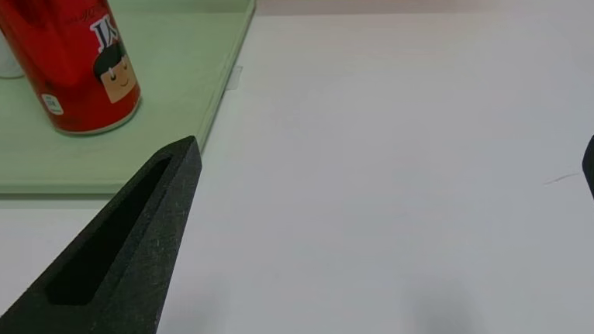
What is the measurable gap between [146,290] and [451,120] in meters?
0.248

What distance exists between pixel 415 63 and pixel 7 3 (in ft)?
0.803

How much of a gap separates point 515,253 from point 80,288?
194 millimetres

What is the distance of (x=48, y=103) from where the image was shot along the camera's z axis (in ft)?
0.984

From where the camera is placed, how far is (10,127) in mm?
331

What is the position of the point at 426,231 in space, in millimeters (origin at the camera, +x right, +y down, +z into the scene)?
(63, 31, 238)

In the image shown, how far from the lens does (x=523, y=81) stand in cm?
32.7

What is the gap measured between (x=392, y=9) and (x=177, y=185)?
14.19 inches

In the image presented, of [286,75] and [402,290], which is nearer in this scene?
[402,290]

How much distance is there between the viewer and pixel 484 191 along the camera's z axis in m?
0.254

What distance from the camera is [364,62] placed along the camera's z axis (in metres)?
0.360

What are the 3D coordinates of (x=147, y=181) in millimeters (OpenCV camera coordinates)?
(-30, 3, 105)

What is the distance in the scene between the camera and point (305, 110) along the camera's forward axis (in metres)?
0.322

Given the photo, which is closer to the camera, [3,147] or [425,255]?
[425,255]

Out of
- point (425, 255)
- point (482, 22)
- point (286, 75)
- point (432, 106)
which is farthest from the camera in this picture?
point (482, 22)

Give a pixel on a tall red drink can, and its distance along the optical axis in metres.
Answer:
(44,8), 0.262 metres

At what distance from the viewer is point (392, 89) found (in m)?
0.332

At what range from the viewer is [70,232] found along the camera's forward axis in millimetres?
261
